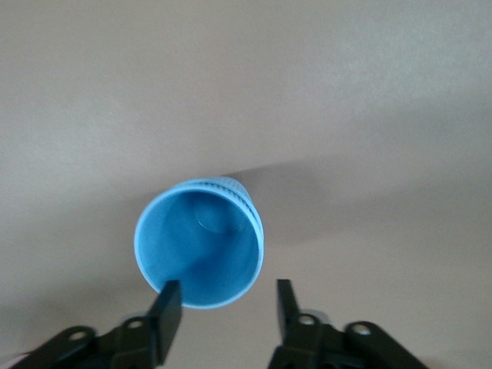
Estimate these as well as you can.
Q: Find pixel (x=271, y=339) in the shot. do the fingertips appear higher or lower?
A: Higher.
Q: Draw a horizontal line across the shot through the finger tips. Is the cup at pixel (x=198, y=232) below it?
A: No.
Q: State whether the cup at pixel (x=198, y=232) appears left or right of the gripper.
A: Left.
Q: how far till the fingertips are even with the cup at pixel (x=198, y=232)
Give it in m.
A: 0.125 meters.
